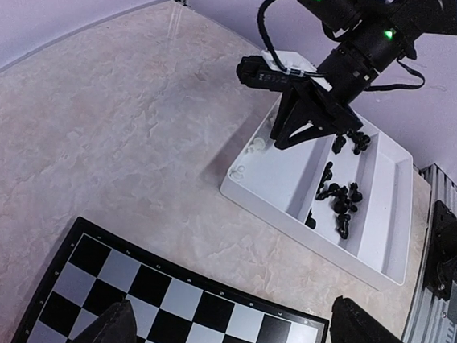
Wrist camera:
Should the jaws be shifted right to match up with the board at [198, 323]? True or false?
False
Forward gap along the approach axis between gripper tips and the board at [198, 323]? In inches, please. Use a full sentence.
Looking down the gripper's axis, the fingertips are behind the board at [198, 323] by 3.5 in.
